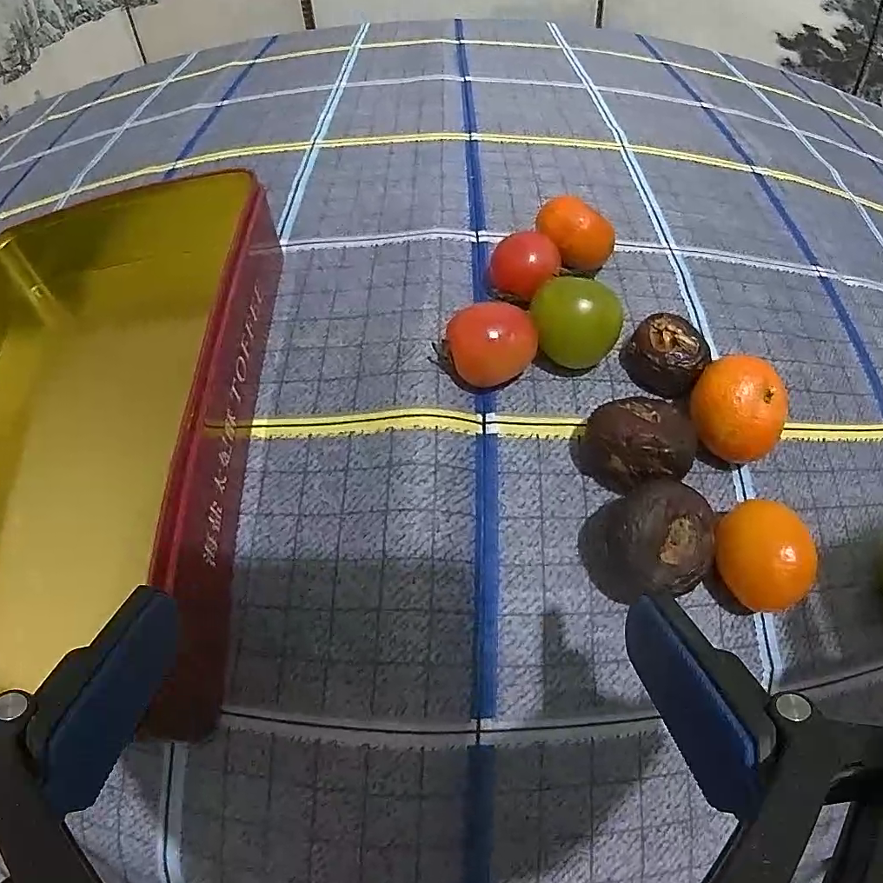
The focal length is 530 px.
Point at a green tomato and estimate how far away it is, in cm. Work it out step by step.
Pixel: (574, 311)
Endpoints: (542, 286), (608, 352)
Span in the image = √((608 - 542)² + (352 - 286)²) = 93 px
True span ≈ 3.5 cm
Distance = focal length · true span / span in the image = 530 · 3.5 / 93 = 19.9 cm
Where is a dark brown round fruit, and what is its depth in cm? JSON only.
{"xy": [661, 523], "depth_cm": 14.3}
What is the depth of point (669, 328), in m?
0.19
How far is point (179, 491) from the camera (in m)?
0.14
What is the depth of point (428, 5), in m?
0.68
